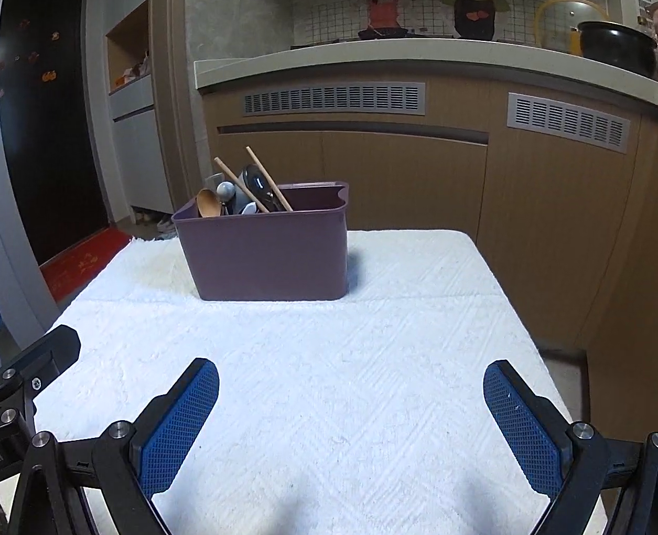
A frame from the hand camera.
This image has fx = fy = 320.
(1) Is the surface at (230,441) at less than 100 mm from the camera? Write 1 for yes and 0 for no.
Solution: 0
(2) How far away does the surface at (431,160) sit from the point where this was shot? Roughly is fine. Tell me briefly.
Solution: The depth of the surface at (431,160) is 717 mm.
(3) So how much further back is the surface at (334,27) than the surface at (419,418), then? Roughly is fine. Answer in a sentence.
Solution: Measured from the camera, the surface at (334,27) sits behind the surface at (419,418) by 946 mm.
